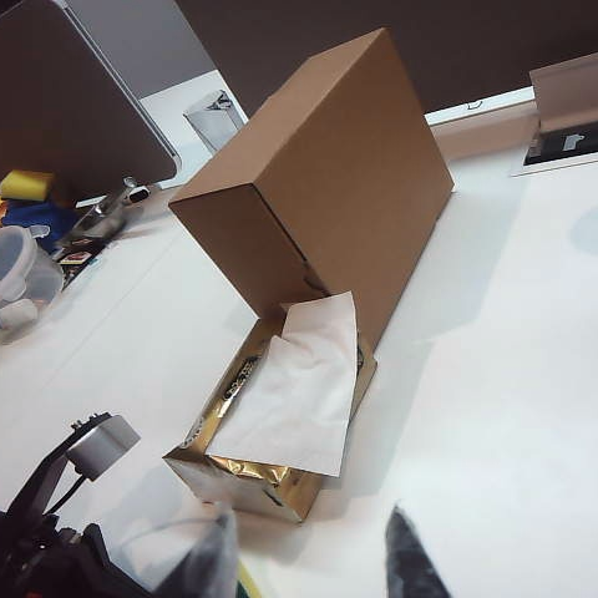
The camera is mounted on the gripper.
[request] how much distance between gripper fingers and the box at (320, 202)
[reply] Around 0.331 m.
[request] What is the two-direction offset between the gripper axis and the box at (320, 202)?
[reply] Left: 0.032 m; down: 0.074 m.
